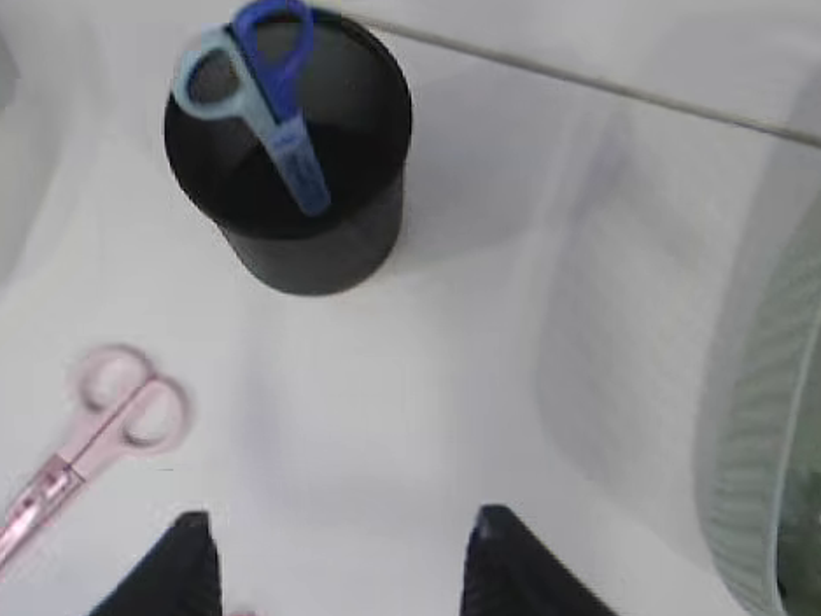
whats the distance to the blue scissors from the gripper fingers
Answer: Approx. 21.5 cm
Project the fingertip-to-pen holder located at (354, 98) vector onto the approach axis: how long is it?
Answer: Approx. 24.2 cm
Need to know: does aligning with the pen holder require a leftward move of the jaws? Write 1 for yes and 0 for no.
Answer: 0
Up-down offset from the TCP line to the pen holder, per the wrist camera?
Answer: 2.6 cm up
